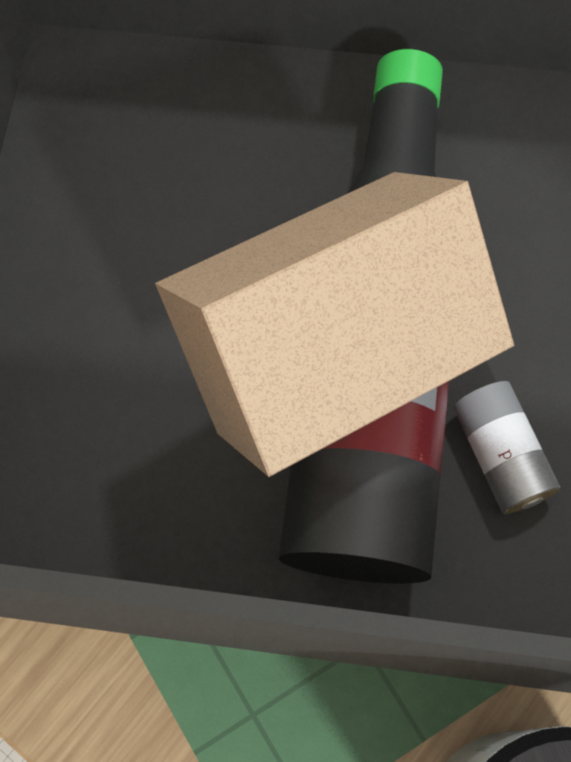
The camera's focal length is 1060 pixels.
the battery seen at (x=506, y=447) observed depth (inches) ... 17.0
depth reading for the box seen at (x=338, y=316) (inches) ... 13.7
point-to-point distance the box seen at (x=338, y=316)–the battery seen at (x=506, y=447) (inches) ... 4.8
depth at the surface at (x=82, y=371) (inches) ... 18.8
range the surface at (x=289, y=213) to the surface at (x=106, y=330) (inches) ... 4.0
depth reading for the surface at (x=106, y=330) (inches) ... 19.0
closer to viewer the surface at (x=505, y=642) vs the surface at (x=94, y=43) ... surface at (x=505, y=642)
the surface at (x=401, y=120) → the surface at (x=505, y=642) length (inches) ... 9.5
